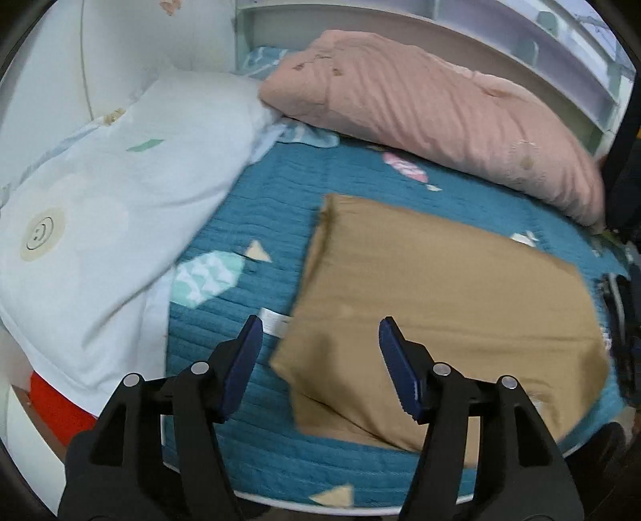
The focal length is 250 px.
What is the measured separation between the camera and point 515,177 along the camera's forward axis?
1.311 ft

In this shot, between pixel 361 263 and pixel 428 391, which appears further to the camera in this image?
pixel 361 263

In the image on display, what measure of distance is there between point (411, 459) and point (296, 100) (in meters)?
0.560

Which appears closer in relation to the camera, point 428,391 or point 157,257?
point 428,391

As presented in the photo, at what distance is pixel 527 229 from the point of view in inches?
15.08

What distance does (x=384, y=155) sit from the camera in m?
0.469

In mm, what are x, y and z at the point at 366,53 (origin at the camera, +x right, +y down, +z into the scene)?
(98, -441, 383)

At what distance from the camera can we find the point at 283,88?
0.389 metres

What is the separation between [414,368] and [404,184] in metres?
0.395

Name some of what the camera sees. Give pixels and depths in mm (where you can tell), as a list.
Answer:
- white duvet [100,209]
- tan folded garment [440,289]: 232 mm
- white label [275,320]: 230 mm
- pink pillow [433,116]: 379 mm

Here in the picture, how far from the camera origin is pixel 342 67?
0.371m

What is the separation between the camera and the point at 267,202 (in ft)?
1.104

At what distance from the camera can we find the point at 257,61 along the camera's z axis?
722 mm

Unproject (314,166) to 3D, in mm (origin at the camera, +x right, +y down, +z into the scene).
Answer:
(-10, -162, 414)

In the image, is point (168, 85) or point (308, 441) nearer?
point (308, 441)

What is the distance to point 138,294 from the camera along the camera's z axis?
0.205 meters

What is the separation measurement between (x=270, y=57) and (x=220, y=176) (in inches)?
30.64

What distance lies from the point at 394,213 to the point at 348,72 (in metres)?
0.321
